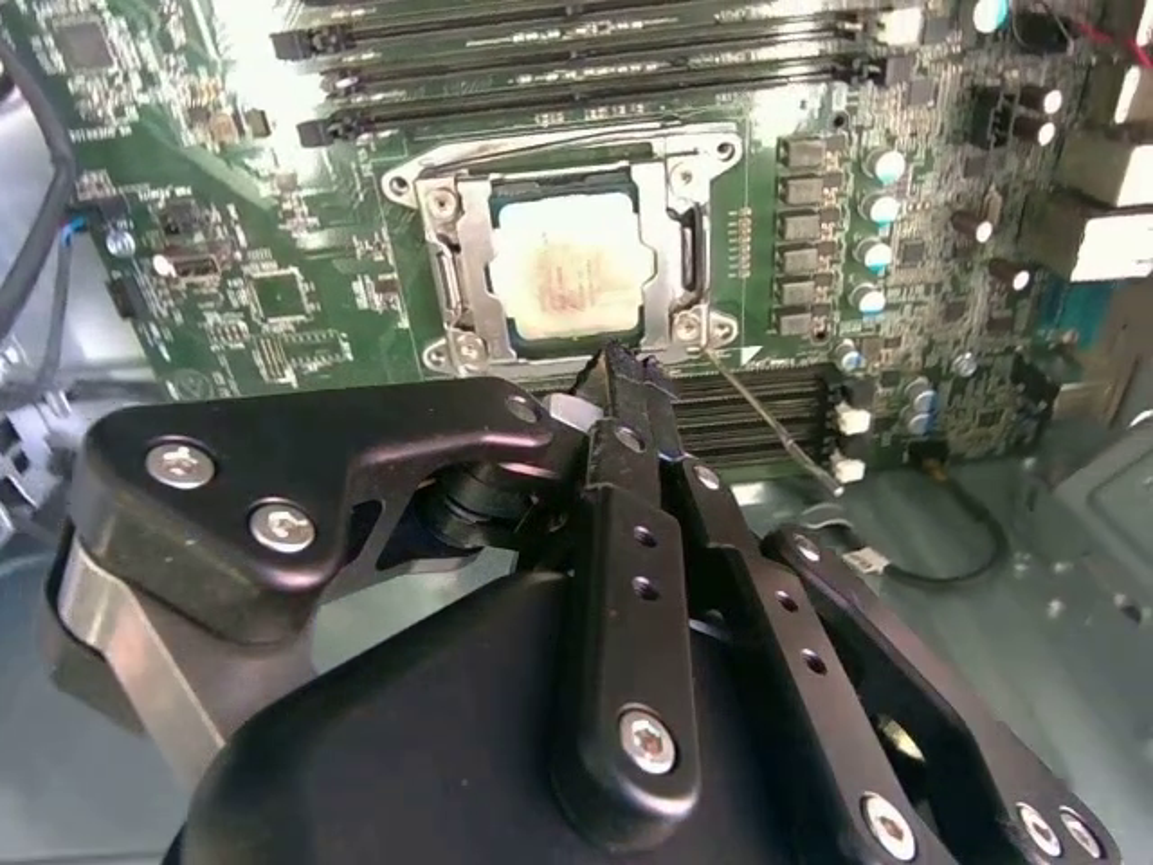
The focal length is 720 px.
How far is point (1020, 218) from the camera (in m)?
0.212
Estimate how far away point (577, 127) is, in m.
0.197
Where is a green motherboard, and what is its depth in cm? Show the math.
Location: (399, 190)
Endpoints: (94, 232), (1018, 232)
Apparent span = 1018 - 94 = 924 px
True span ≈ 27.9 cm
Depth = focal length * true span / apparent span = 720 * 27.9 / 924 = 21.7 cm
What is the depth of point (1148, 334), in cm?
20.1
